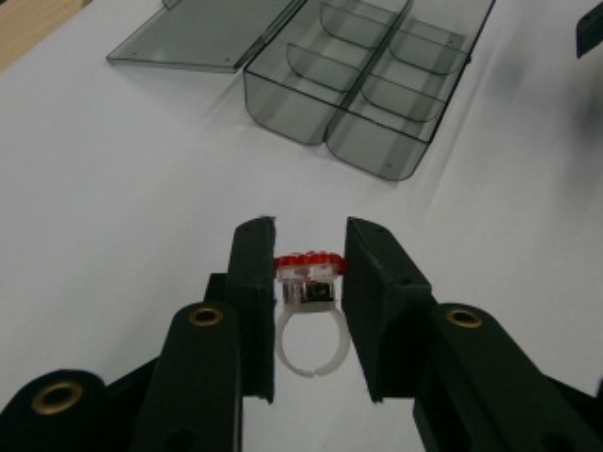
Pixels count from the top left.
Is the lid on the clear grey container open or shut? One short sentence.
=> The lid is open.
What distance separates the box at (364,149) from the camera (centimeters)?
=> ~26.2cm
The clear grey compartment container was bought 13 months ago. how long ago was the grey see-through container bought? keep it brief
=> 13 months ago
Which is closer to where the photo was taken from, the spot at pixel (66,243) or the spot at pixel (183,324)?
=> the spot at pixel (183,324)
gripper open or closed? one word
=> closed
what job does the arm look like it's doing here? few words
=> putting a small ring in an organizer
